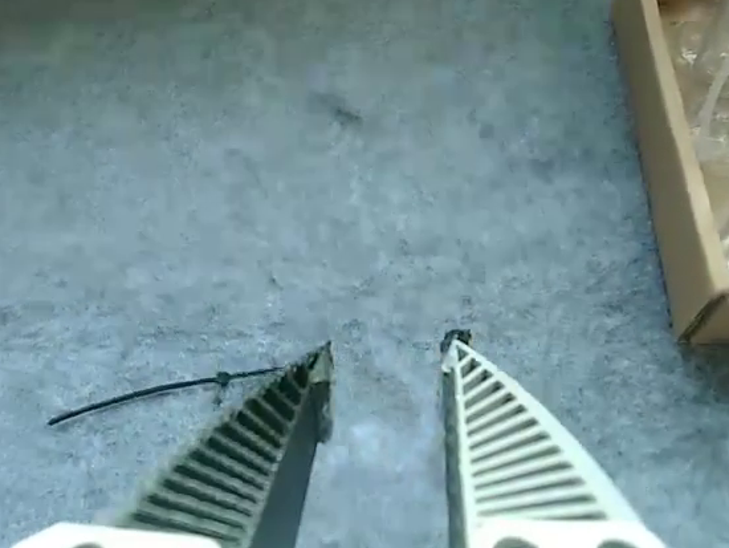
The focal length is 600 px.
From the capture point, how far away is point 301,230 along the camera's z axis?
0.838ft

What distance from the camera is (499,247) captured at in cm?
23.5

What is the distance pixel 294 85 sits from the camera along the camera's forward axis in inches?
11.35

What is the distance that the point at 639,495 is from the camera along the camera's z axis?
0.192 m

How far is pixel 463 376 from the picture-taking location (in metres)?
0.124

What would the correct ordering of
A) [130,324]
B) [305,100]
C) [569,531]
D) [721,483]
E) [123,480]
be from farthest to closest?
[305,100] > [130,324] > [123,480] > [721,483] > [569,531]

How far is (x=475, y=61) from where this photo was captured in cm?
27.3

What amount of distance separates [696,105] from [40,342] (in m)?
0.290

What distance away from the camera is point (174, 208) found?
27.3cm

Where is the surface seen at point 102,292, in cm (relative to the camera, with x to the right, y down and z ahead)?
(-11.6, 0.8, 26.3)

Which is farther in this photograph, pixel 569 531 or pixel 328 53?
pixel 328 53

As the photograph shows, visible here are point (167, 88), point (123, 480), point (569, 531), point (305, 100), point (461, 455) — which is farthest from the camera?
point (167, 88)

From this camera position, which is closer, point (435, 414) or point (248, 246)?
point (435, 414)

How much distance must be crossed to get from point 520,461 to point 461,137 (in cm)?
18.6

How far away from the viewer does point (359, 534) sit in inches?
7.97

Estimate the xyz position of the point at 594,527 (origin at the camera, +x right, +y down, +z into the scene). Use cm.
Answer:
(3.0, 3.3, 7.9)

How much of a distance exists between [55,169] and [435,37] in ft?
0.649

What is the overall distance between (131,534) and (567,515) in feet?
0.194

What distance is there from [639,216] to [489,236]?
0.055 m

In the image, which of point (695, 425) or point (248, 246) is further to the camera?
point (248, 246)

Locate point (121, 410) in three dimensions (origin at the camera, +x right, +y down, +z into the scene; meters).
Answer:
(-0.097, 0.055, 0.238)

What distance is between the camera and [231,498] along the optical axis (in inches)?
3.60

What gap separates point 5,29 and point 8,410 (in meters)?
0.234
